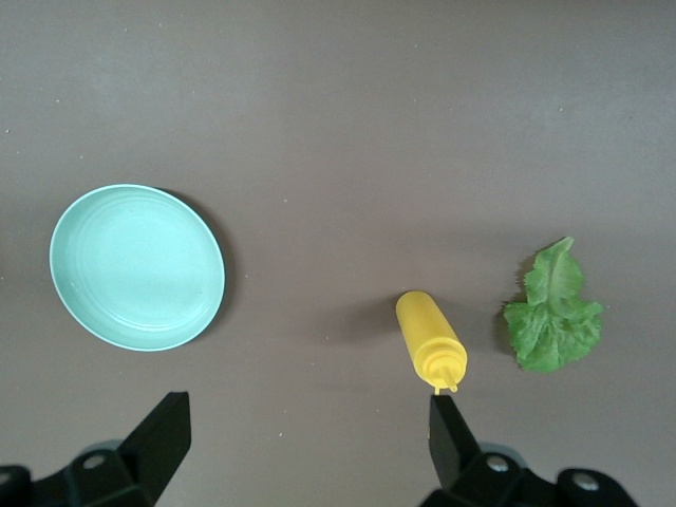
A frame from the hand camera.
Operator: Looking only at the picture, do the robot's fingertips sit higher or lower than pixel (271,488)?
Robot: higher
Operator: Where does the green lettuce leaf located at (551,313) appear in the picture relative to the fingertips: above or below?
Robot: above
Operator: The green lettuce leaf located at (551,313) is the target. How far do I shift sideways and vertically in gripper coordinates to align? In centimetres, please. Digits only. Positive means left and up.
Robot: [-26.6, -4.6]
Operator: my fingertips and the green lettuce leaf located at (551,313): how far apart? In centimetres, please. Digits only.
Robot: 41.4
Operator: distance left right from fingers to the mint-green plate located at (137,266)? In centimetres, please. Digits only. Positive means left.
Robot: 22.6
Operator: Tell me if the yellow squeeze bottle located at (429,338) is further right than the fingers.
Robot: yep
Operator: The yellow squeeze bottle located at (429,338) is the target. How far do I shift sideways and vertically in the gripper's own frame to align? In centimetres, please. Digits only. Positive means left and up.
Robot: [-9.2, -3.8]
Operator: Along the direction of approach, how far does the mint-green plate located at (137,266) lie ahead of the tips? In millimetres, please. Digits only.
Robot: 323
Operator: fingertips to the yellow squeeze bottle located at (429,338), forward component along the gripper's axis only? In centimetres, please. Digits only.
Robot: 19.8
